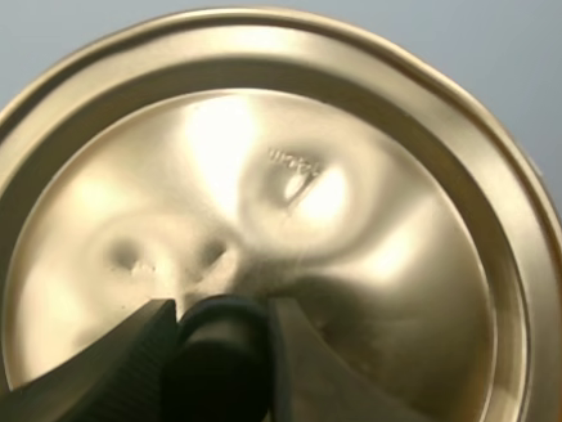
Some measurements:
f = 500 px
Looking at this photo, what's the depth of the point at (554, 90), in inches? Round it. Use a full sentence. Relative to the camera, the point at (554, 90) sits at a depth of 15in.
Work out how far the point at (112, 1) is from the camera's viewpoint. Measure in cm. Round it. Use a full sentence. Relative to the camera, the point at (112, 1) sits at a depth of 29cm.
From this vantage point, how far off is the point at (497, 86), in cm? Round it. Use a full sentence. The point at (497, 86) has a depth from the camera of 38cm.
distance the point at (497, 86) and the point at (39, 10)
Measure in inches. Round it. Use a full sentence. distance from the point at (497, 86) to the point at (39, 10) is roughly 13in
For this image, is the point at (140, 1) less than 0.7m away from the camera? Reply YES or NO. YES
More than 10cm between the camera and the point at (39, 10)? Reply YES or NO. YES
